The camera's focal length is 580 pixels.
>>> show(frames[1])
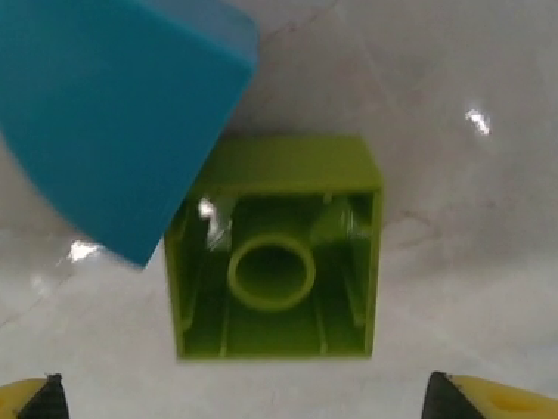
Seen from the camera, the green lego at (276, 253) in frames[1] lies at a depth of 95 millimeters.
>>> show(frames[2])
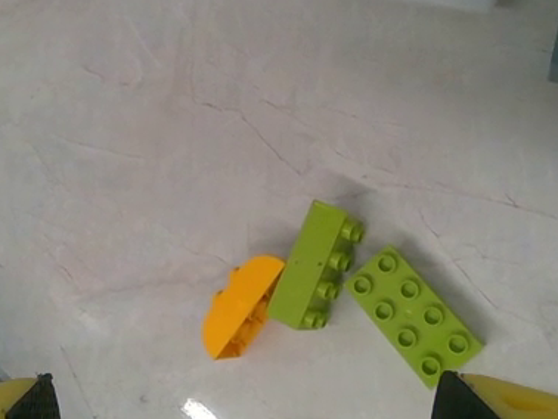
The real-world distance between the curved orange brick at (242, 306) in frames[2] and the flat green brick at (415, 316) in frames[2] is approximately 85 millimeters.
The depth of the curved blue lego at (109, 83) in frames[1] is 64 millimeters.
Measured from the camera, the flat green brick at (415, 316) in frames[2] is 281 millimeters away.
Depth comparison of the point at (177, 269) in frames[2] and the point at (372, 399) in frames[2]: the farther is the point at (177, 269) in frames[2].
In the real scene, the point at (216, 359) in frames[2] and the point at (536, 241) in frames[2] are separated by 169 millimeters, point to point.
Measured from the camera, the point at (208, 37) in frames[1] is 63 millimeters away.
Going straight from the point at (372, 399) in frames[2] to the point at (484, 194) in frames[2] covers 118 millimeters.
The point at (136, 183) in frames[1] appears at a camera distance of 70 millimeters.
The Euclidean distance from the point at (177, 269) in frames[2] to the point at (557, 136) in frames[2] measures 220 millimeters.
